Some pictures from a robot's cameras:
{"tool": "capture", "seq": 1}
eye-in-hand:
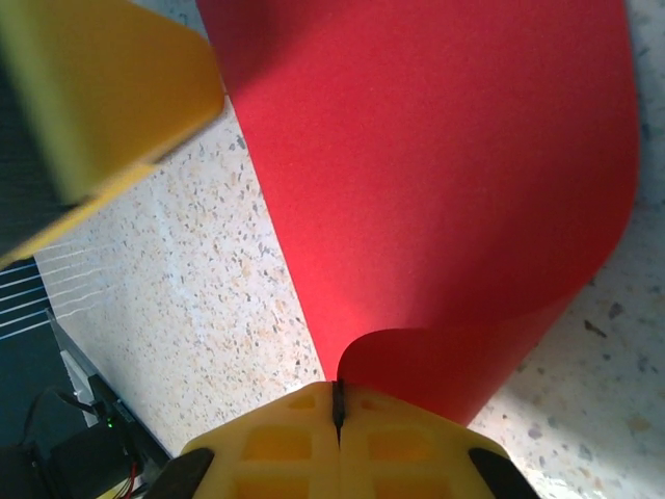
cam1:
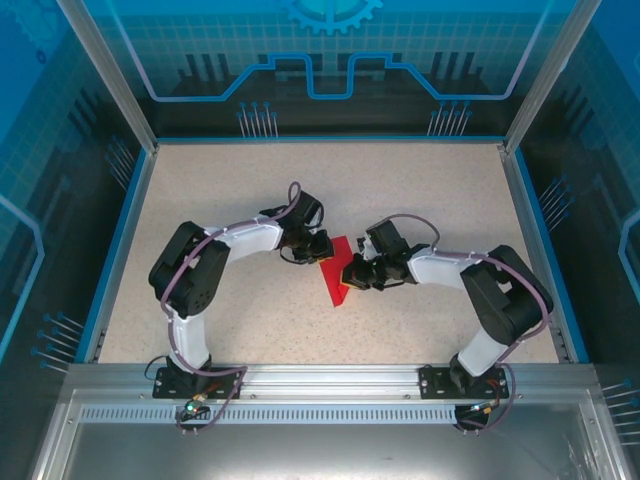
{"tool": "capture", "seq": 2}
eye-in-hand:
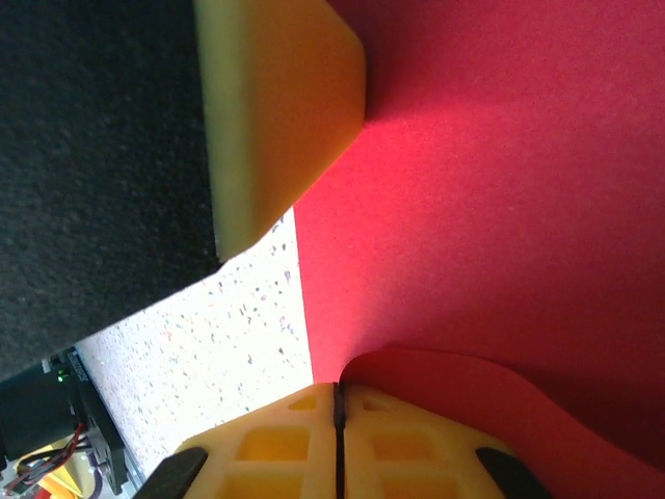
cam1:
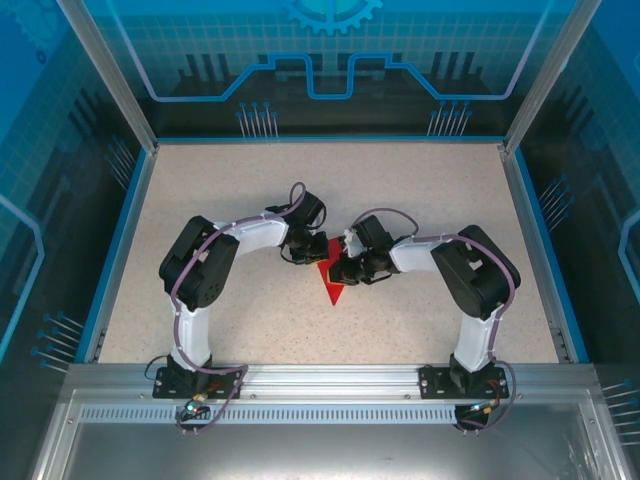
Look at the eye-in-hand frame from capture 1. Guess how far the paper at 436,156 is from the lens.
0.083 m

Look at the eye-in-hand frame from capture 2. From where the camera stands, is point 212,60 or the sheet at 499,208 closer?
Point 212,60

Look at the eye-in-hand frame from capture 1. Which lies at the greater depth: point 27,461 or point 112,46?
Point 27,461

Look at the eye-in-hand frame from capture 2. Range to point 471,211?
0.062 m

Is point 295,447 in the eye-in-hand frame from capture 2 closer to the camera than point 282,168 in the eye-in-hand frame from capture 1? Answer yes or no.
Yes

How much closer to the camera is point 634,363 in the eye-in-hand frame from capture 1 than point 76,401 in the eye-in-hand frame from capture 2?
0.290 m

